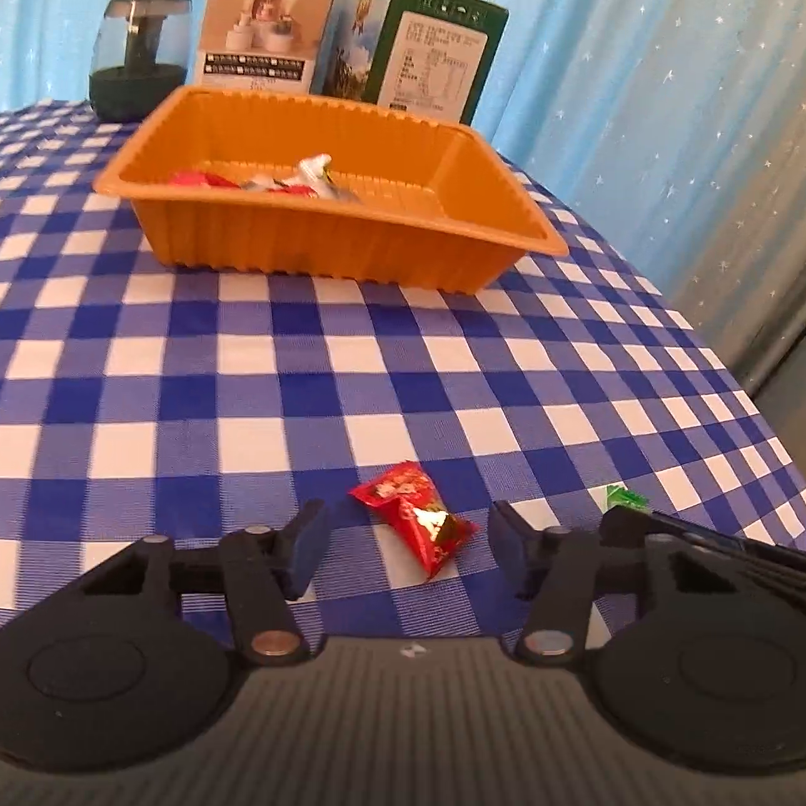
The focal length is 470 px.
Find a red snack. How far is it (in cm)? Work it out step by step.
Pixel: (401, 495)
Edge pixels: (382, 475), (453, 552)
Size in pixels = sqrt((453 - 382)**2 + (552 - 475)**2) = 105 px
True size ~ 4.0 cm
Distance from the camera = focal length * true size / size in pixels = 470 * 4.0 / 105 = 17.9 cm
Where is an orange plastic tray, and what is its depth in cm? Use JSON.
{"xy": [409, 171], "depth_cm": 39.1}
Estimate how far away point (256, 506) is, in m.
0.165
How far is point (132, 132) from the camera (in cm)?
37.9
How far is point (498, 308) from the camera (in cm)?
30.8
